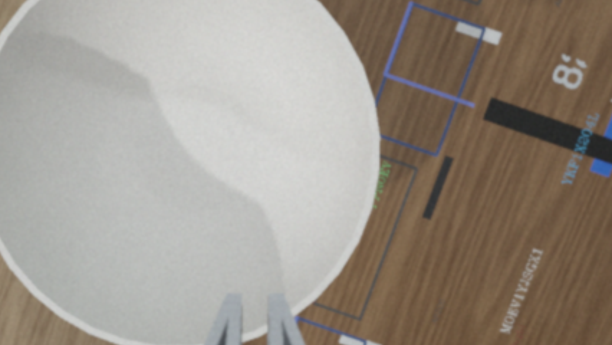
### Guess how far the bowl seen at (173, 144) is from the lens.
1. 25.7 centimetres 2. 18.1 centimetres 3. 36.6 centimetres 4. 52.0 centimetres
2.

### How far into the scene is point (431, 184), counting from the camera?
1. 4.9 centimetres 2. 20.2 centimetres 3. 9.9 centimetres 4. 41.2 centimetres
2.

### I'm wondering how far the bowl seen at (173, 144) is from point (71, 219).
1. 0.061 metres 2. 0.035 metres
1.

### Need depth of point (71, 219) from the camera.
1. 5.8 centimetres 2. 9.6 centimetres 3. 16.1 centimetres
3.

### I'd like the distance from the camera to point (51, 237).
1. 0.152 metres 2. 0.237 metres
1.

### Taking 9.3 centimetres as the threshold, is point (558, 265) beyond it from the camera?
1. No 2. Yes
2.

